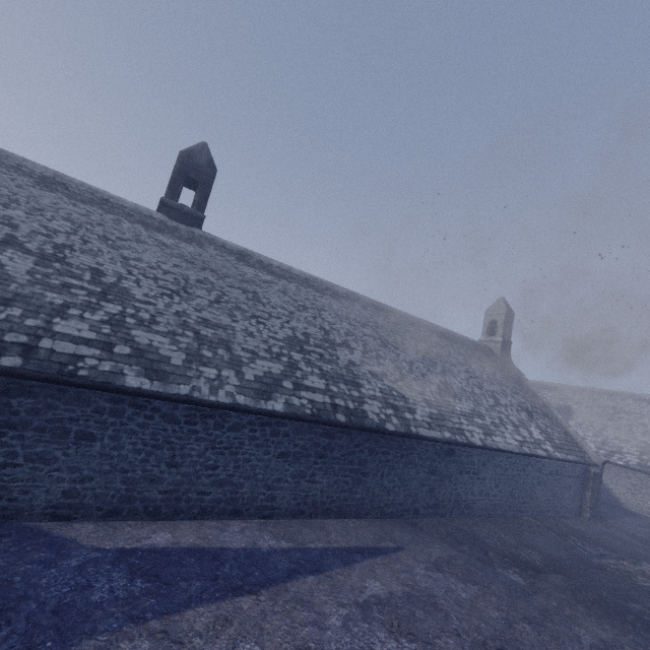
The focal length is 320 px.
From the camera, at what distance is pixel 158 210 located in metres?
13.6

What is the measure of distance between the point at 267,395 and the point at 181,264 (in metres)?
6.29

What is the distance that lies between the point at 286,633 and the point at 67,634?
3090mm

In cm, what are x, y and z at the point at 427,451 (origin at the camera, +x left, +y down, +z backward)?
(-376, 466, -1198)

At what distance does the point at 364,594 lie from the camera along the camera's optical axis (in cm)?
668

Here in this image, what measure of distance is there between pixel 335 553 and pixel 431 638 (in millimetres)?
2701

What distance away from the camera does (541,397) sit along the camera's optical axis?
21.5 m

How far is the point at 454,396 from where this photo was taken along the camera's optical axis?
15.2m

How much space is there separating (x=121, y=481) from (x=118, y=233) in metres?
8.37

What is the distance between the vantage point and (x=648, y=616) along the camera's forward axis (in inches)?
336

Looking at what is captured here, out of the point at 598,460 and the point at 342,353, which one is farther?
the point at 598,460

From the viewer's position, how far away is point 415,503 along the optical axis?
11656 mm

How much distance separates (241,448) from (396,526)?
588 cm

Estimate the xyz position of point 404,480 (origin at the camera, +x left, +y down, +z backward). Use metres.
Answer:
(-2.80, 5.48, -11.41)

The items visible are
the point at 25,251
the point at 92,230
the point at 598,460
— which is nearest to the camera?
the point at 25,251

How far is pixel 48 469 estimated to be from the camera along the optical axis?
21.8 feet

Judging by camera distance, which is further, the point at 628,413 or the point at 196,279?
the point at 628,413

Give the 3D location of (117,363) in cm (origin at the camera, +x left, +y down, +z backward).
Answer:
(481, 88, -752)

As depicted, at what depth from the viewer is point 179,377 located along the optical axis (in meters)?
8.11

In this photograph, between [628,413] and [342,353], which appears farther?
[628,413]

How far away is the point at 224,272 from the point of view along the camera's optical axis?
43.5ft

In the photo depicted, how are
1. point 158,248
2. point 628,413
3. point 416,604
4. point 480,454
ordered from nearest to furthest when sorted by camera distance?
point 416,604, point 158,248, point 480,454, point 628,413

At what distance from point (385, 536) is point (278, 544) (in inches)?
139
